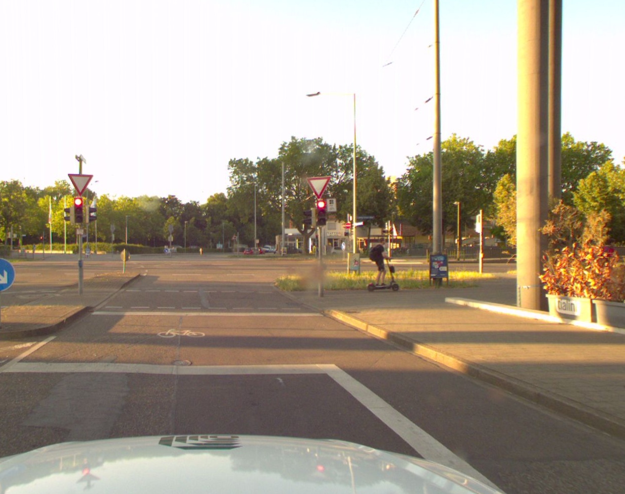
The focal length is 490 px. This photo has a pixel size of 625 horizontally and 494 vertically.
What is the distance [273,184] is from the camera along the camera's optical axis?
216 ft

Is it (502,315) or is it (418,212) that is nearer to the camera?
(502,315)

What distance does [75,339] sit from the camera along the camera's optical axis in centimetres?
739

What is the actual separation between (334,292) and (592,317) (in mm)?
8551

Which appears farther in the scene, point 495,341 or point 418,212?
point 418,212

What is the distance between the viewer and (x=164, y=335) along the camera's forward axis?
8.27 metres

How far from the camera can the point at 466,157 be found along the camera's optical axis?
76.1 m

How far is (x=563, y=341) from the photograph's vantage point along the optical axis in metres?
8.17

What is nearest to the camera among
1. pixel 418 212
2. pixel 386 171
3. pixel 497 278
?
pixel 497 278

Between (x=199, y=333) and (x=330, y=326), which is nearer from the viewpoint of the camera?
(x=199, y=333)

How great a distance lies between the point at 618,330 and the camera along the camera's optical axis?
944 cm

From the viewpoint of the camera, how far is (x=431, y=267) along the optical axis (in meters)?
20.4

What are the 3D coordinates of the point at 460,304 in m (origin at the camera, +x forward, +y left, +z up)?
(13.50, -3.45, -1.41)

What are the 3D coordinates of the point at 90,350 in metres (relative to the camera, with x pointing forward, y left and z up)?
(6.67, 3.28, -1.52)

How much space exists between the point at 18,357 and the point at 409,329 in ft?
21.0

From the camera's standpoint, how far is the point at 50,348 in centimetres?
659

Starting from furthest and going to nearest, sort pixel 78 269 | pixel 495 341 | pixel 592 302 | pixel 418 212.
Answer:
pixel 418 212 > pixel 78 269 > pixel 592 302 > pixel 495 341

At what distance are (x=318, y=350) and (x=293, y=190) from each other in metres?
70.2

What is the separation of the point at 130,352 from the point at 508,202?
10.3 m

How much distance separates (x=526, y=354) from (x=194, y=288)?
1279cm

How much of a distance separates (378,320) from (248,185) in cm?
6763

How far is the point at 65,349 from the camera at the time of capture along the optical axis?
662 centimetres

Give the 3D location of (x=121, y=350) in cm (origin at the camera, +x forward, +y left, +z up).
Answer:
(669, 279, -151)
